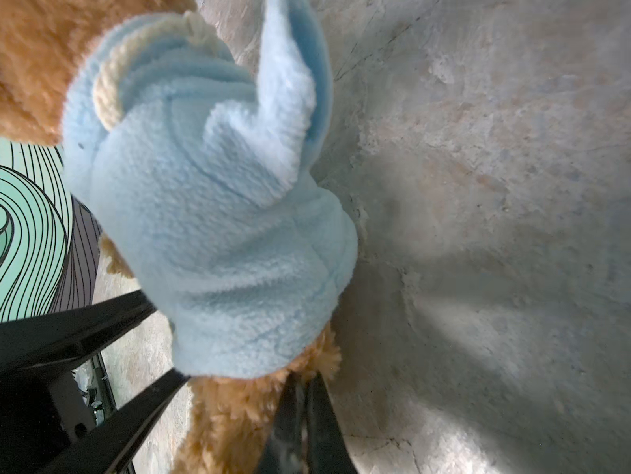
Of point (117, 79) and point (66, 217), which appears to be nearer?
point (117, 79)

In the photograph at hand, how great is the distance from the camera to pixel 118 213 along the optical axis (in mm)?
67

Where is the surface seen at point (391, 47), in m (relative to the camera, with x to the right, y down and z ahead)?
(0.038, -0.089, 0.135)

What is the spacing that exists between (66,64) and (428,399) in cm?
18.1

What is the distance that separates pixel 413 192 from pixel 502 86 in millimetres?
47

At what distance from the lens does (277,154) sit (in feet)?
0.199

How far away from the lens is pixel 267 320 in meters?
0.075

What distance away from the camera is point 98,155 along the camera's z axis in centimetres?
7.0

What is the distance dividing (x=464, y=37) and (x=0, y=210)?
75.4cm

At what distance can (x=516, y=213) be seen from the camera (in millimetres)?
97

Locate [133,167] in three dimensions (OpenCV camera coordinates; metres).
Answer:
(-0.045, -0.016, 0.063)

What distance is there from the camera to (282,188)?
6.7cm

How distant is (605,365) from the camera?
0.081 m

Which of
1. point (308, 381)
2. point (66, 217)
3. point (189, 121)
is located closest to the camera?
point (189, 121)

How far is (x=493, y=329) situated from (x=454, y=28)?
11.5 cm

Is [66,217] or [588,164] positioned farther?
[66,217]

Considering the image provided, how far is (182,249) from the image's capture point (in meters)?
0.065

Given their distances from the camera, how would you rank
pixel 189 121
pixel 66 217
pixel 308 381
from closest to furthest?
1. pixel 189 121
2. pixel 308 381
3. pixel 66 217

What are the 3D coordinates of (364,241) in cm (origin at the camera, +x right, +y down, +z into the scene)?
(2.4, 0.2, 13.6)

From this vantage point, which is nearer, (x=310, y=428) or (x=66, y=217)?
(x=310, y=428)

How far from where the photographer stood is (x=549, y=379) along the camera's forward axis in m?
0.089

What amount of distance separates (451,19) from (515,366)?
131 millimetres

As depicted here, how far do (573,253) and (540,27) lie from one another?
7.5cm
